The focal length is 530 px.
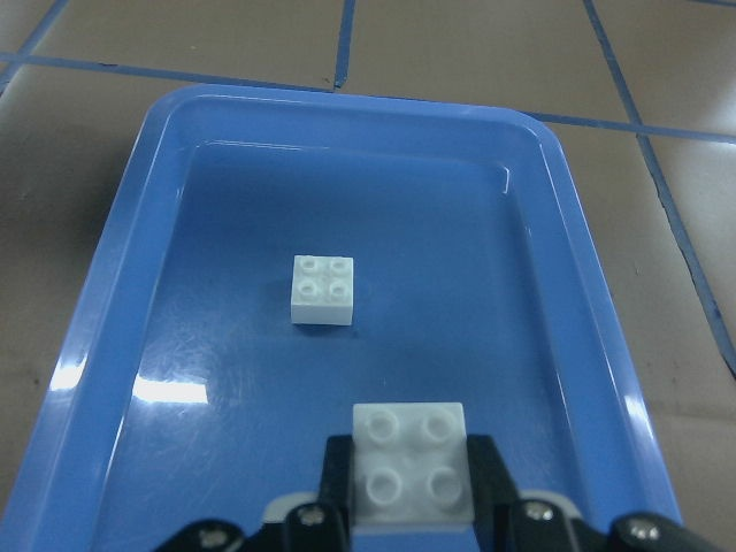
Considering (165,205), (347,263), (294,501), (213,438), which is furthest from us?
(165,205)

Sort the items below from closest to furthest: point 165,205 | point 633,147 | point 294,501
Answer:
point 294,501, point 165,205, point 633,147

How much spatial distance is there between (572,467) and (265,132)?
0.894 feet

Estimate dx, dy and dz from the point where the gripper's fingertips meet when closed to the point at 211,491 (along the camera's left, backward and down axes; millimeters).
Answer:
(81, -73, 36)

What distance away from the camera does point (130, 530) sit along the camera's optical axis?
221 mm

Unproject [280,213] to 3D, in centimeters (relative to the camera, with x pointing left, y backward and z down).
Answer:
(5.6, -33.1, -3.9)

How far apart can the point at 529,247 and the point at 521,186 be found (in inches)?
1.94

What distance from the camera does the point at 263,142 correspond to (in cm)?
36.3

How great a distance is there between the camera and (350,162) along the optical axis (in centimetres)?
36.4

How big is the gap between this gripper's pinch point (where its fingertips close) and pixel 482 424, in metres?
0.114

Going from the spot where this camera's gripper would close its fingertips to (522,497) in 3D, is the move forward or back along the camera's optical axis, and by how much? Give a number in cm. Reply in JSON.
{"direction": "back", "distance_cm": 3.9}

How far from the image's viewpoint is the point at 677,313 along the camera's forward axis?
320mm

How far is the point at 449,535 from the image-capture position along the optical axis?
23.2cm

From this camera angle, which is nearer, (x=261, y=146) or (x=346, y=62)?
(x=261, y=146)

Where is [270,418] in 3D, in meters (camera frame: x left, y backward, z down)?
(0.047, -0.255, 0.068)

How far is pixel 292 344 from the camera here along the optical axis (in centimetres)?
27.9

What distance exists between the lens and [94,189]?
1.078 ft

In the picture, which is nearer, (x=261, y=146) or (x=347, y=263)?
(x=347, y=263)

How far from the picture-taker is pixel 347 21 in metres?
0.472

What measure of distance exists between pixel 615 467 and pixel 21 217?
1.121ft

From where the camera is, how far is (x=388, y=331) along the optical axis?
0.290m

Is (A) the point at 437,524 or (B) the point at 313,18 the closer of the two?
(A) the point at 437,524

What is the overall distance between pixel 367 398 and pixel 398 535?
0.208 ft

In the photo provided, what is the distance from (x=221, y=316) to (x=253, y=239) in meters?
0.055

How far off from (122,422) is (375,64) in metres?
0.329

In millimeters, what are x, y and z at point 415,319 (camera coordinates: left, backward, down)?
(-25, -296, 24)

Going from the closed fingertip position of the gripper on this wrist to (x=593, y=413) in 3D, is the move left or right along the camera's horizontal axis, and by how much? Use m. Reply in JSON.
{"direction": "right", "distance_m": 0.095}
